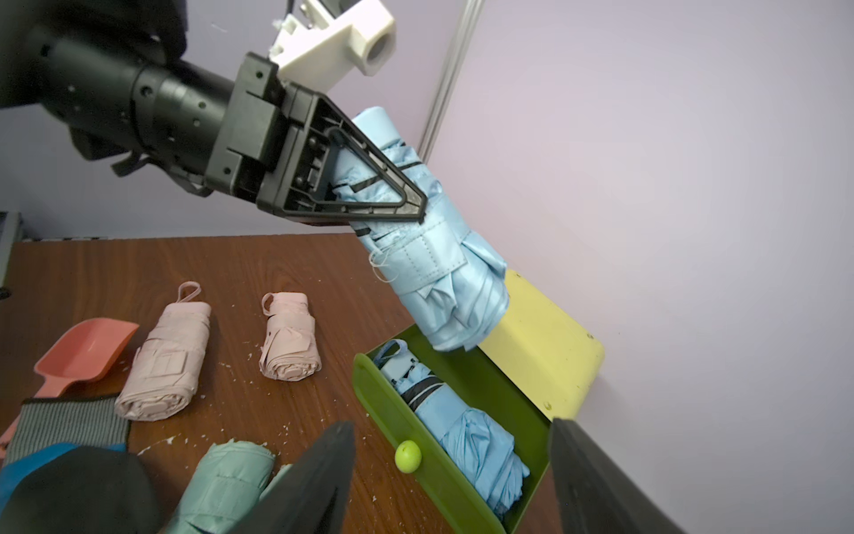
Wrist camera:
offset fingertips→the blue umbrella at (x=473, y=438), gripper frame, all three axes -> Right 0.035m, down 0.178m, forward 0.127m.
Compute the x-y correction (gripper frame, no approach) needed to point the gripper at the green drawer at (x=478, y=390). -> Right 0.049m, down 0.186m.
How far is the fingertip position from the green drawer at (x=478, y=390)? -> 0.270m.
